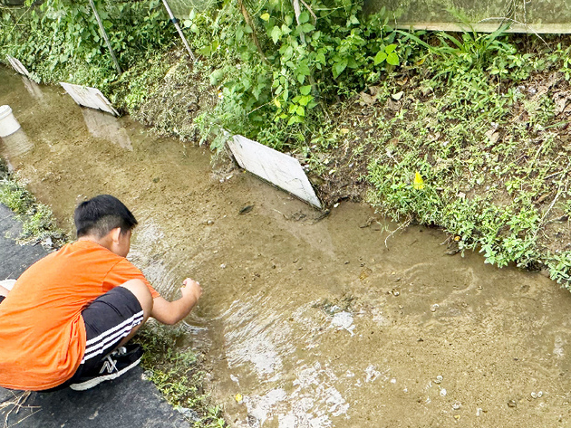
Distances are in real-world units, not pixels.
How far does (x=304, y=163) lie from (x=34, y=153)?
11.8 ft

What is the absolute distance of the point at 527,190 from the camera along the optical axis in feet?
9.27

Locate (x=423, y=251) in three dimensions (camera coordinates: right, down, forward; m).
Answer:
(0.82, 0.22, 3.03)

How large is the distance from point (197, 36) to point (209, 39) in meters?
0.30

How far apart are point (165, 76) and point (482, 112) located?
3.46m

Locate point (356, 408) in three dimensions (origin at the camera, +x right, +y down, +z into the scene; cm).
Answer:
(34, 92, 239)

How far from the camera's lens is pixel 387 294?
287 centimetres

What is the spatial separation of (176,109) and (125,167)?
2.41ft

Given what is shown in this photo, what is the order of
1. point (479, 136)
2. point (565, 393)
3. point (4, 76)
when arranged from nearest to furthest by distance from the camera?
point (565, 393) → point (479, 136) → point (4, 76)

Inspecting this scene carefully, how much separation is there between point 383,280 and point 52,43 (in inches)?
244

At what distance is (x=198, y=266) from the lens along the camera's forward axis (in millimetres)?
3602

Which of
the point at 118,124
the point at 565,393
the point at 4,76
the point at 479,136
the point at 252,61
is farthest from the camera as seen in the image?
the point at 4,76

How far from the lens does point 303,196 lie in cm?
372

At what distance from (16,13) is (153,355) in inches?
288

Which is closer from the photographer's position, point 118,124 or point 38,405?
point 38,405

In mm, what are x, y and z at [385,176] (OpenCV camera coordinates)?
(655, -238, 3361)

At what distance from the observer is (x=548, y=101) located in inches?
117

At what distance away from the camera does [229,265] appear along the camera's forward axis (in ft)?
11.5

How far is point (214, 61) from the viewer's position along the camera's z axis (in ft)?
16.2

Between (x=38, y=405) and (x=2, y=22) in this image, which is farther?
(x=2, y=22)

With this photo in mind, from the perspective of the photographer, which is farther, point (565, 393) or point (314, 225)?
point (314, 225)

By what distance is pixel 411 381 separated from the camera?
7.93ft

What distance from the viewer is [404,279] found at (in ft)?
9.56
